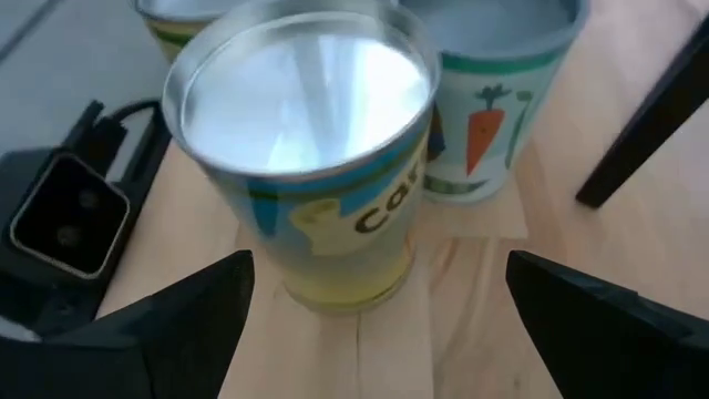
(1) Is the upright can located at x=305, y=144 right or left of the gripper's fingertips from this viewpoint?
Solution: left
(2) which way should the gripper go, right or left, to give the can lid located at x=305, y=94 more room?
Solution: right
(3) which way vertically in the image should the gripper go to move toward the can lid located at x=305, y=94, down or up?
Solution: up
